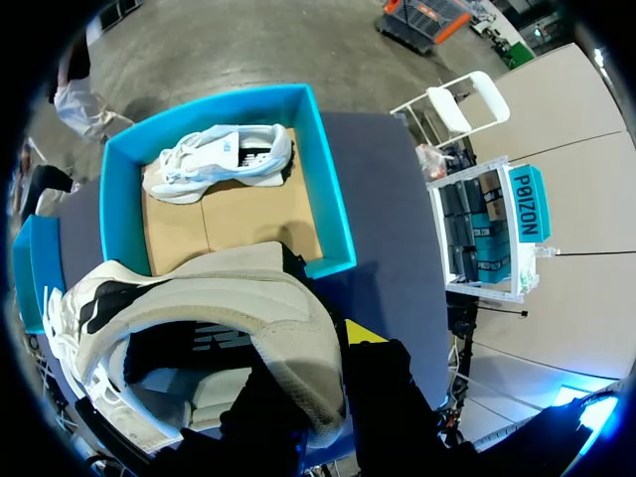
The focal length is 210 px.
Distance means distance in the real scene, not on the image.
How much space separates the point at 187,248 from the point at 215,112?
0.249 metres

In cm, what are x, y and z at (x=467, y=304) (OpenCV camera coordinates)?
(111.9, 49.5, 140.8)

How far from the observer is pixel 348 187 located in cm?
43.3

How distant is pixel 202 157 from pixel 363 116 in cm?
38.7

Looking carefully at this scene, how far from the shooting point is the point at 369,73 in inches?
54.60

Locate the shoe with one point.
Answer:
(198, 328)

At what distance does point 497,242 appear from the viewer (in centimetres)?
101.1

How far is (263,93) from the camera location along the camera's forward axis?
25.4 centimetres

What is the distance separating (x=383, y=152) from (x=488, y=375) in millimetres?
2143

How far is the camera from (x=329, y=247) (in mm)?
352

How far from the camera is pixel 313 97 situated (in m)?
0.267

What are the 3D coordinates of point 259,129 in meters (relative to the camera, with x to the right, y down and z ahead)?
(-0.117, -0.187, 0.290)

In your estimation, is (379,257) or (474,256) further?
(474,256)

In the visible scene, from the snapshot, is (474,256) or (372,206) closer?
(372,206)

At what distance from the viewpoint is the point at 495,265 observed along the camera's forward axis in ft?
3.281

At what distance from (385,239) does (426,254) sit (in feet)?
0.440

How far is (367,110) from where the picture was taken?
1.352 metres

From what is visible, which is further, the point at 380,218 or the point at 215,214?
the point at 380,218
